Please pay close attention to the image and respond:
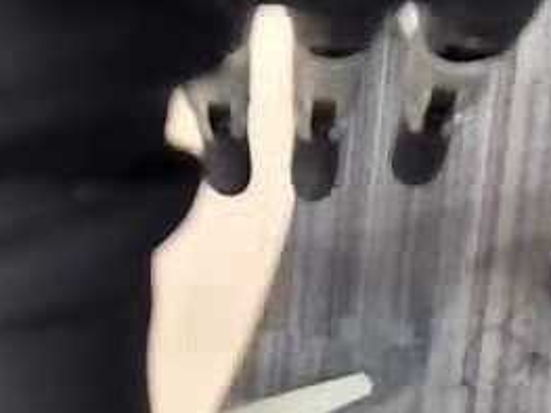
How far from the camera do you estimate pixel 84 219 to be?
61 mm

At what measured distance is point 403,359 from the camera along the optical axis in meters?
0.606

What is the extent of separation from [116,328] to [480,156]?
1.848 ft

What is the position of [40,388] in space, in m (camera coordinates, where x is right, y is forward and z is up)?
(-0.025, 0.066, -0.019)

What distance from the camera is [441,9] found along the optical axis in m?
0.091

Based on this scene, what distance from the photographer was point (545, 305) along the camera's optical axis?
560 millimetres

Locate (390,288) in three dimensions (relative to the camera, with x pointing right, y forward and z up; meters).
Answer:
(0.112, 0.615, -0.080)

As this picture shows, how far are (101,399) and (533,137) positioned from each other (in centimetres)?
56.8

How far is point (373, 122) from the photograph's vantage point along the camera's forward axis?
0.632m

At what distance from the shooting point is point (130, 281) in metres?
0.069

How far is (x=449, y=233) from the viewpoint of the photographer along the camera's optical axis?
0.597 metres

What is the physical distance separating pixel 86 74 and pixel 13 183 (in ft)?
0.041

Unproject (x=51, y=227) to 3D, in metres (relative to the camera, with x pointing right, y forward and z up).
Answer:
(-0.021, 0.061, -0.002)

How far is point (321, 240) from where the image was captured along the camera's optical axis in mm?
646

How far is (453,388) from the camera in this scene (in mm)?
585
